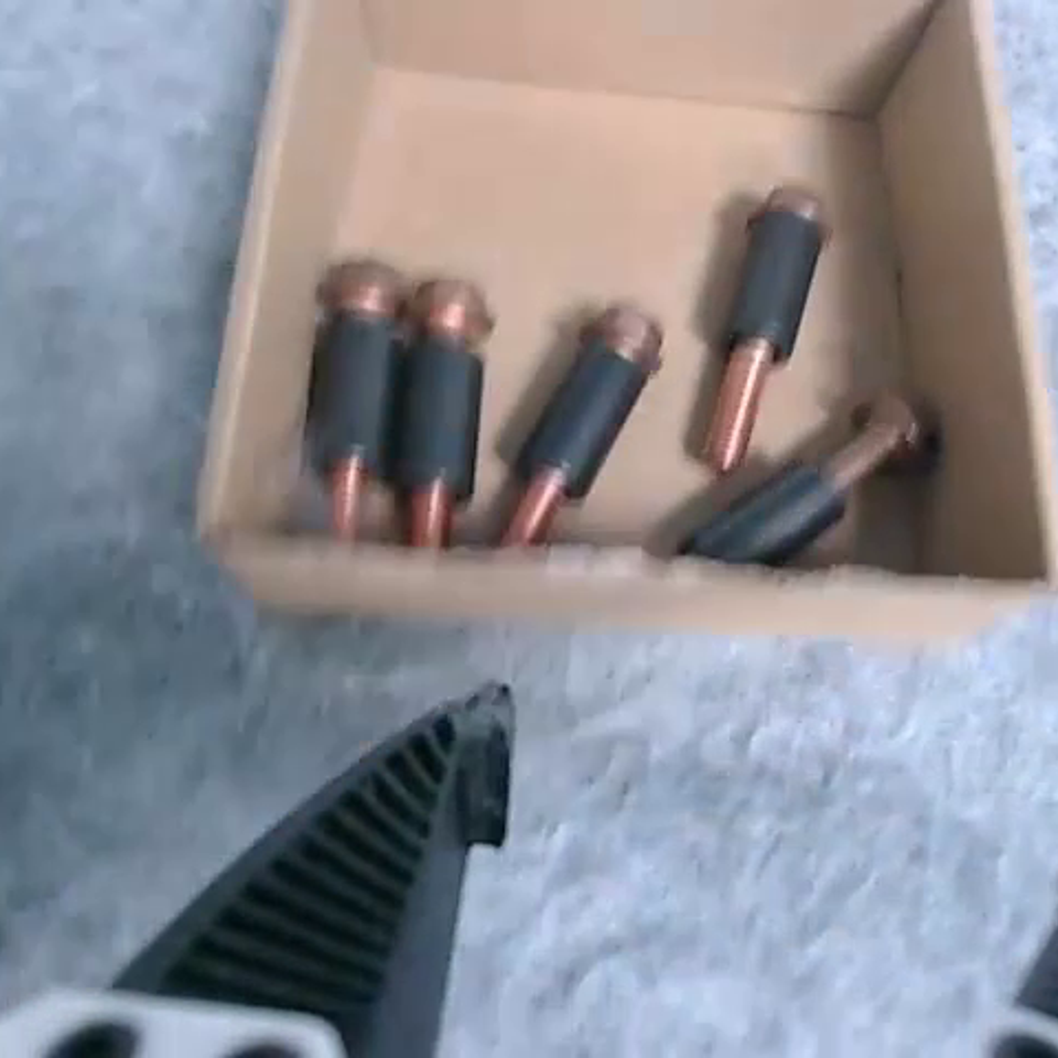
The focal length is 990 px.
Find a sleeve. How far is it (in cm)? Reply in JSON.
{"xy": [587, 417], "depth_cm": 21.3}
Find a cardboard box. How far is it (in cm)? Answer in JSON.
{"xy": [638, 583], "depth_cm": 17.8}
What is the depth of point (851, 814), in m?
0.203
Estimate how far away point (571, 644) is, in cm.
21.1
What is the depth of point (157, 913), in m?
0.184
